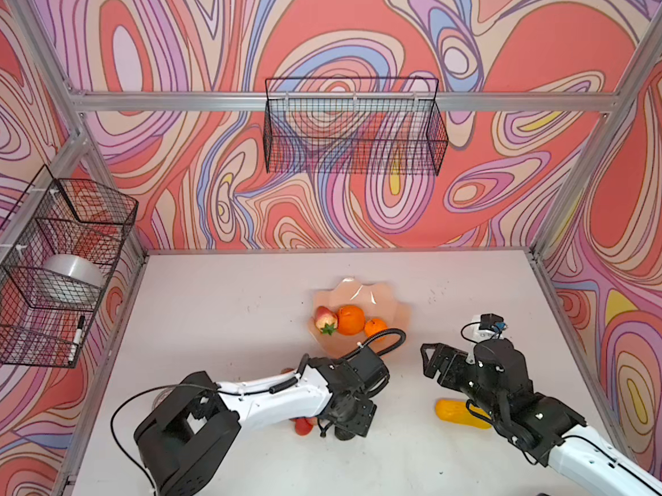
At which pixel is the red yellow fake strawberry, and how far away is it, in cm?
(325, 320), 99.0 cm
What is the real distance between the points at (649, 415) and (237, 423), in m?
0.87
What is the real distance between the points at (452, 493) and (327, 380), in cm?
41.7
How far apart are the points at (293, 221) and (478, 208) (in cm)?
52.8
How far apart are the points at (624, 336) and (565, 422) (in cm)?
52.0
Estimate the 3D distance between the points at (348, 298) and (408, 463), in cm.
42.0
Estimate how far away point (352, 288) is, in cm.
108.8
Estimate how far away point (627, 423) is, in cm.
91.7
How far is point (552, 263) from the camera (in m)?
1.23
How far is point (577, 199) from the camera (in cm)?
111.1
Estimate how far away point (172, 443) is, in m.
0.48
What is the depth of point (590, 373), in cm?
103.4
